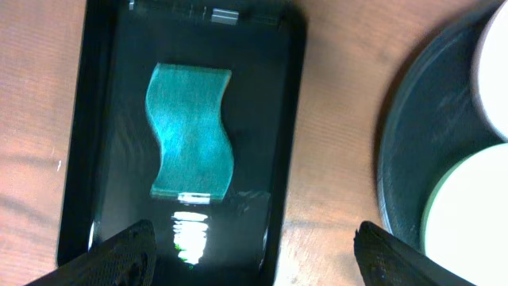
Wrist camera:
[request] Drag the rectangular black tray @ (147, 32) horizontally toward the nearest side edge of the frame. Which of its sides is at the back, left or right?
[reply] right
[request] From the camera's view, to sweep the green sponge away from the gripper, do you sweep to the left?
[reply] yes
